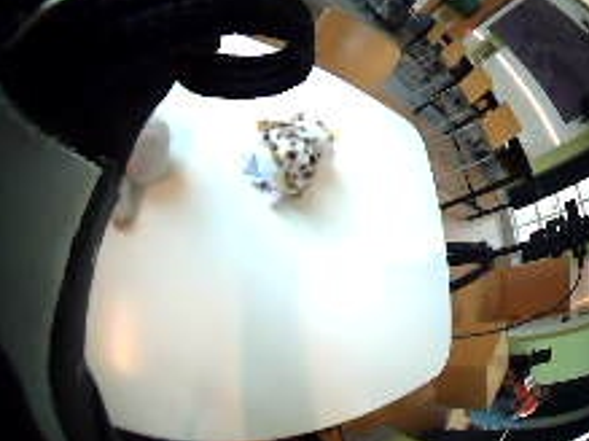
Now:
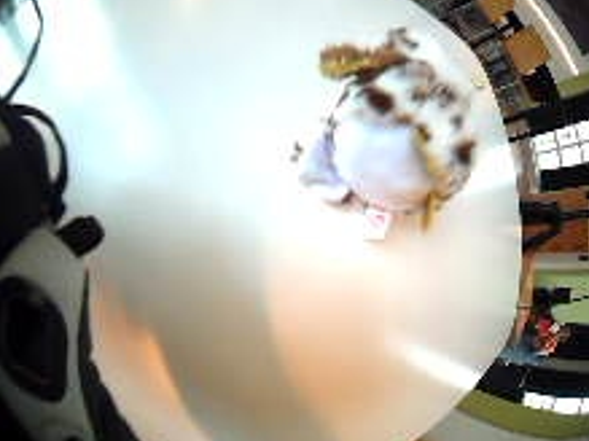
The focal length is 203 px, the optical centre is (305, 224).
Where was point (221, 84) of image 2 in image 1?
[214, 134]
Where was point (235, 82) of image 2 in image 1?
[220, 134]
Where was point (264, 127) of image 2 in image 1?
[227, 155]
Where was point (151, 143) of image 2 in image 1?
[179, 150]
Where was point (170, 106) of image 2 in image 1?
[190, 137]
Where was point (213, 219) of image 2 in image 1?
[195, 184]
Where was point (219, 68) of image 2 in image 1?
[215, 126]
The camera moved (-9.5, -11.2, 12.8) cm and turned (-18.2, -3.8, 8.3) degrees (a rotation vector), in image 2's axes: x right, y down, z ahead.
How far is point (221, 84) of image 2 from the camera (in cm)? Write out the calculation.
Match in image 1: (214, 134)
Lens distortion: too large to triangulate
Depth ≈ 11.7 cm
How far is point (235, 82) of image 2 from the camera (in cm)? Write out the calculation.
Match in image 1: (220, 134)
Lens distortion: too large to triangulate
Depth ≈ 12.0 cm
